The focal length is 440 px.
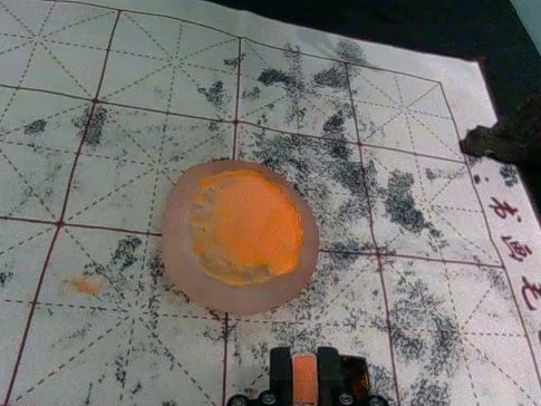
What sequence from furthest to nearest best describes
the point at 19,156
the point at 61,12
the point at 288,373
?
1. the point at 61,12
2. the point at 19,156
3. the point at 288,373

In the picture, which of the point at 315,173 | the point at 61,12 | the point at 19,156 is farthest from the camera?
the point at 61,12

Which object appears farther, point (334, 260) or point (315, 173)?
point (315, 173)

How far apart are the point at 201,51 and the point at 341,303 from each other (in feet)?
0.756

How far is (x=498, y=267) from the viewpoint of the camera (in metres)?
0.309

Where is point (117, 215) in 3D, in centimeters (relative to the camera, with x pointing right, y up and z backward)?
(-9.2, -0.8, -26.6)

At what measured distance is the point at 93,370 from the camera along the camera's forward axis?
8.47 inches

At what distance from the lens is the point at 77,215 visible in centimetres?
26.0

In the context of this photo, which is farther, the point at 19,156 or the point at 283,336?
the point at 19,156

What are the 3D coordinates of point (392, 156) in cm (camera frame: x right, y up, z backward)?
(9.7, 3.7, -34.9)

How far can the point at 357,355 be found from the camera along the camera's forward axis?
25.0cm

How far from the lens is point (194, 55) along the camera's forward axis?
35.7 cm

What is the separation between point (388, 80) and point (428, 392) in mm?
273

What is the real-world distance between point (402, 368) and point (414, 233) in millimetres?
101

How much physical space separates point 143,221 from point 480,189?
263 millimetres

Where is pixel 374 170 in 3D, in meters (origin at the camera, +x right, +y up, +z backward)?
(0.080, 0.025, -0.337)

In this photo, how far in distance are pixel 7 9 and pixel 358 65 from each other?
28.8cm

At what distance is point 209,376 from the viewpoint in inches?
8.90

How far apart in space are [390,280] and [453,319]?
0.047m

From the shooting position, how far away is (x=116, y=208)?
269 mm

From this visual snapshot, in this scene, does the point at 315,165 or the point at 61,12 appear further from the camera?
the point at 61,12

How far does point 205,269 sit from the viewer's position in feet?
0.798

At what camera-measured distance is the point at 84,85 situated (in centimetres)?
31.6
